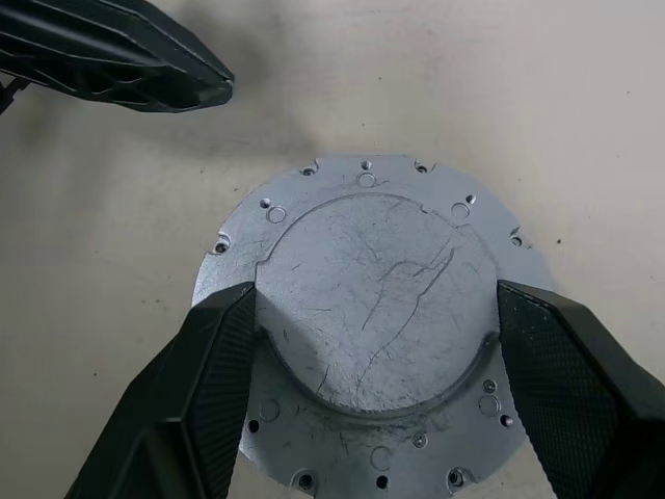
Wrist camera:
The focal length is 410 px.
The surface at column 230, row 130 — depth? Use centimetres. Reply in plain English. Estimated at 16.4 cm.
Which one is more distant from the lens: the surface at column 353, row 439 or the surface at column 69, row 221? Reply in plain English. It's the surface at column 69, row 221.
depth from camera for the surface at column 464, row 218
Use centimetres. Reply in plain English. Depth: 10.5 cm.
